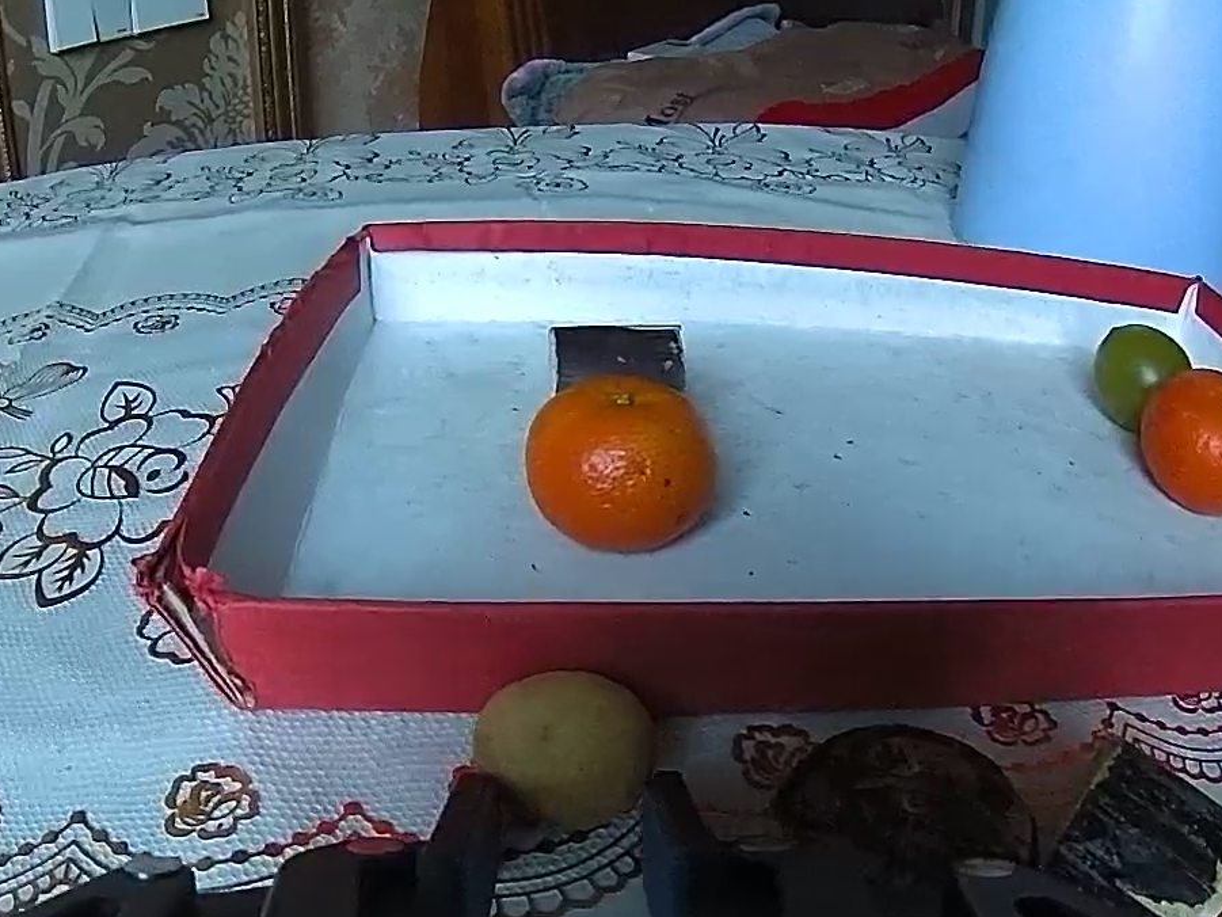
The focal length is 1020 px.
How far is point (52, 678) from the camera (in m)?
0.194
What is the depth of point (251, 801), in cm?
17.3
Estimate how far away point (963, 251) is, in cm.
32.6
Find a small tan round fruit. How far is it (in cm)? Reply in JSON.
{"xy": [566, 742], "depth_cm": 15.8}
